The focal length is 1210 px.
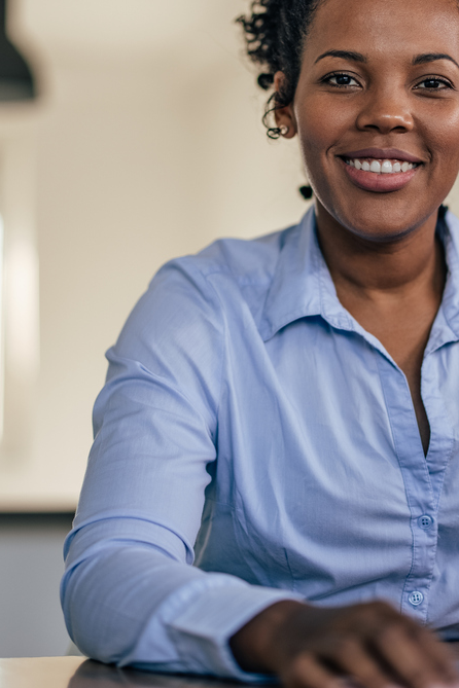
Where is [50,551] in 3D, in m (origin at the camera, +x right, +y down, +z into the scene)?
(-0.39, 0.45, 2.67)

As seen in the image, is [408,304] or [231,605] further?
[408,304]

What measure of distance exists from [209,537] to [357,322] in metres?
0.29

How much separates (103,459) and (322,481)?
0.85 feet

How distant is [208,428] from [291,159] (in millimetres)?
3955

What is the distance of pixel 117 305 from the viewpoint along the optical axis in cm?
644

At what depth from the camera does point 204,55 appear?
6.04 m

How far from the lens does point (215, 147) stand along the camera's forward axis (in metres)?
6.28

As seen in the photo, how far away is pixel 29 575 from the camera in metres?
2.65

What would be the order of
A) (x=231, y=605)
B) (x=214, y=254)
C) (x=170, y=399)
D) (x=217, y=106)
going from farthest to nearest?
(x=217, y=106), (x=214, y=254), (x=170, y=399), (x=231, y=605)

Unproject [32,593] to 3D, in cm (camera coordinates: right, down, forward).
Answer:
(-42, 54, 265)

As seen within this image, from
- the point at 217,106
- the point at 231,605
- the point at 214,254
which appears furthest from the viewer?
the point at 217,106

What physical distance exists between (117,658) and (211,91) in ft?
18.4

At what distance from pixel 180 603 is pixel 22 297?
5.51 meters

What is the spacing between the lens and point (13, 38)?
3.93 metres

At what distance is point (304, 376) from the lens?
132 cm

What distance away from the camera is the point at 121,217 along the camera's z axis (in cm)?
645

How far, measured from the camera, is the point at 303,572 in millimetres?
1278

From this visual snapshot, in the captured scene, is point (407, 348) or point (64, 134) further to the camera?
point (64, 134)

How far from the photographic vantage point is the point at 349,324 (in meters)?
1.33

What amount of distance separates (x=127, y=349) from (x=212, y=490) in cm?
19

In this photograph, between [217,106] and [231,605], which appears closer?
[231,605]

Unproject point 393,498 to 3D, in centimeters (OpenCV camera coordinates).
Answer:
(17, 16, 127)
